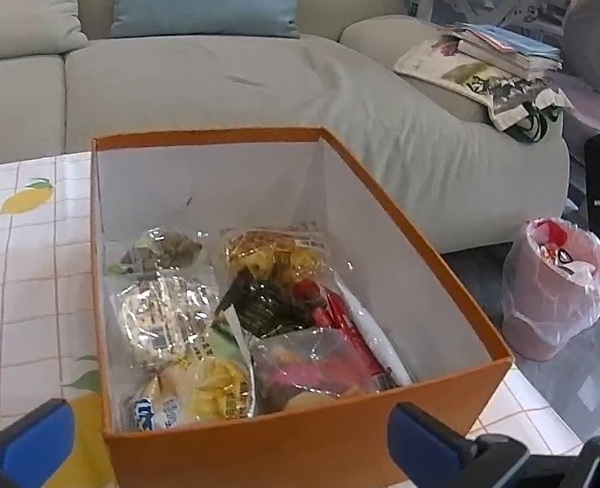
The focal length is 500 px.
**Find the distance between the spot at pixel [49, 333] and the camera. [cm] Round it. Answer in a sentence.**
In this image, the depth of the spot at pixel [49, 333] is roughly 36 cm.

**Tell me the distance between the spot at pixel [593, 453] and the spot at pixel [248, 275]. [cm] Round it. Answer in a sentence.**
The spot at pixel [593, 453] and the spot at pixel [248, 275] sit about 34 cm from each other.

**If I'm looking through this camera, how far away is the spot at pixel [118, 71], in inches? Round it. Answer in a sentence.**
The spot at pixel [118, 71] appears at a camera distance of 33 in.

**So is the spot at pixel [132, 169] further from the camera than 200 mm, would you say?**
yes

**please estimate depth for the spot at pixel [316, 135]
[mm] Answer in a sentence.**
The camera is separated from the spot at pixel [316, 135] by 470 mm.

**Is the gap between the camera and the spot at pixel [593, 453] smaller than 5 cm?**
no

